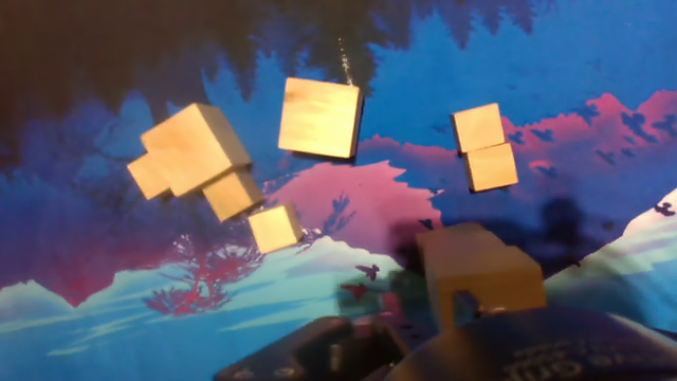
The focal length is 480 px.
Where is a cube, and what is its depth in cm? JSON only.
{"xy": [323, 104], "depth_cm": 32.6}
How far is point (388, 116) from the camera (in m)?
0.37
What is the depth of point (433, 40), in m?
0.36
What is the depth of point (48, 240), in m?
0.41
